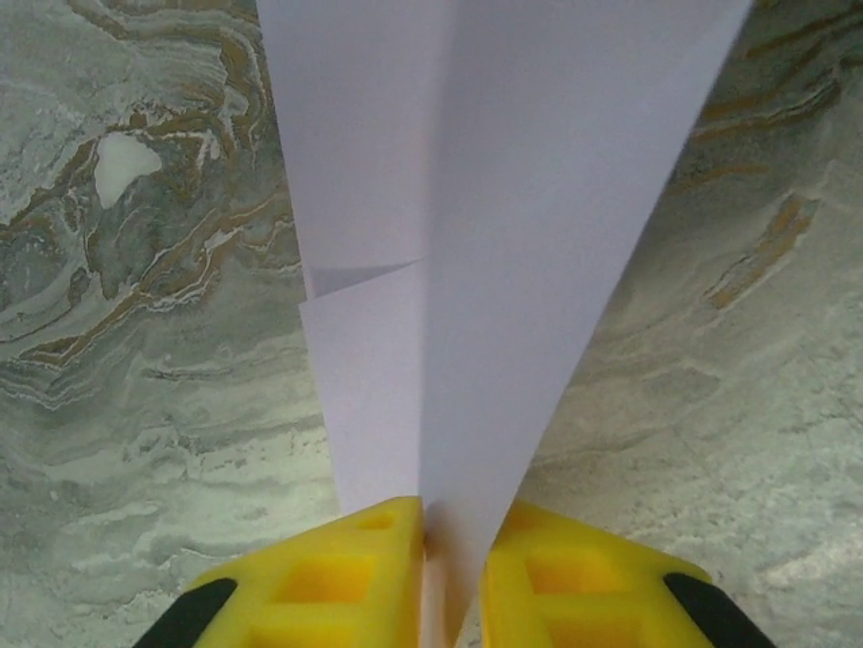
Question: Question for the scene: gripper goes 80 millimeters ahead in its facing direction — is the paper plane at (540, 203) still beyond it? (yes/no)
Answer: No

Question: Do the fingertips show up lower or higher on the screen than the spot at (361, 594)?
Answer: Higher

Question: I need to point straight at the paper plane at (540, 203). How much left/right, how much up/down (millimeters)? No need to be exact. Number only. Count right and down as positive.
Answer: 18, -49

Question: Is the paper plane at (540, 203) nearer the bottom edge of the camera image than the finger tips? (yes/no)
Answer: No

